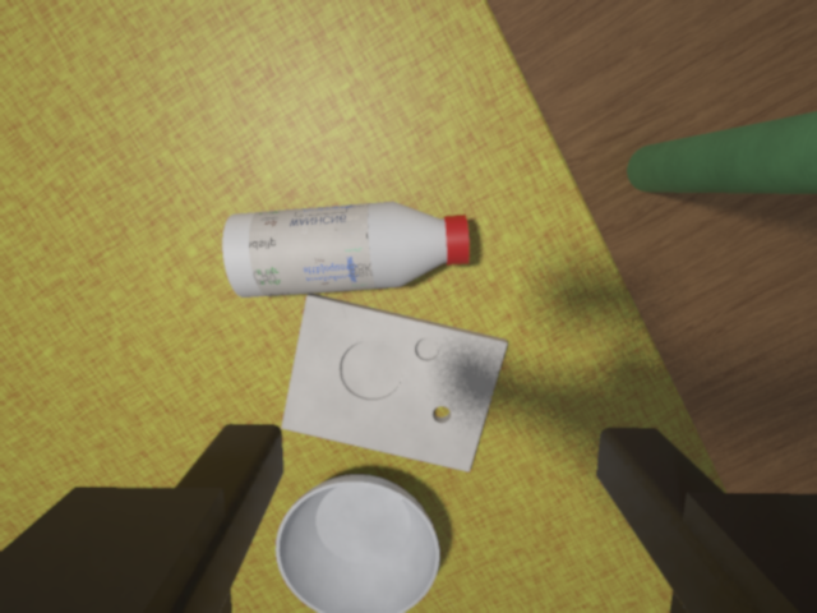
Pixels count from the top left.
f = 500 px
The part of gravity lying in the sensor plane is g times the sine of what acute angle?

13°

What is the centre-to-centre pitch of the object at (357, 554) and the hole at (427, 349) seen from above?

14.3 cm

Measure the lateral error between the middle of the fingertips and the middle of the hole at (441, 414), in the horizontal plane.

9.3 cm

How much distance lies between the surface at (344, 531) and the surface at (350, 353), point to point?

13.9 cm

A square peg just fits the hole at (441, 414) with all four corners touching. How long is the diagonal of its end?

1.3 cm

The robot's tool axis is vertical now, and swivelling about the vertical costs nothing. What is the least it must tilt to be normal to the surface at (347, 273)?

30°

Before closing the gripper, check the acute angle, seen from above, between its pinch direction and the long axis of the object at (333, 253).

5°

